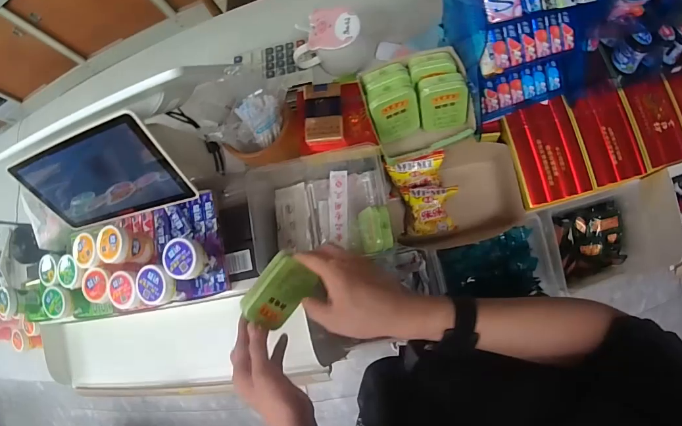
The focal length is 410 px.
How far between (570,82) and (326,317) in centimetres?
47.1

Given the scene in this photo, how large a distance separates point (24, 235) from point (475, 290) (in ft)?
3.00

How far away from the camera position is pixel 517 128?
525 millimetres

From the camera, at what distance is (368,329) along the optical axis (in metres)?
0.36

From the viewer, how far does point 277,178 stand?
62.5 cm

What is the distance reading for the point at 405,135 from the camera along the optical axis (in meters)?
0.54

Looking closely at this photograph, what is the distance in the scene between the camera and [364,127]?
568 mm

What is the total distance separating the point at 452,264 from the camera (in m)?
0.68

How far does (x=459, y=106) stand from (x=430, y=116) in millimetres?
42

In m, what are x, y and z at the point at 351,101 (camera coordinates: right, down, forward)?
(0.016, -0.161, 0.568)

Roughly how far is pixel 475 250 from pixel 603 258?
277mm

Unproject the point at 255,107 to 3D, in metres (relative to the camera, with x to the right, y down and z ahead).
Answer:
(-0.106, -0.133, 0.489)

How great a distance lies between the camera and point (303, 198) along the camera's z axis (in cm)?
62.5

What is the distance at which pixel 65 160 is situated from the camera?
1.444ft

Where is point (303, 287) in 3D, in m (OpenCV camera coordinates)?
(-0.044, 0.089, 0.475)

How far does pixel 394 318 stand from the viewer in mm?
357
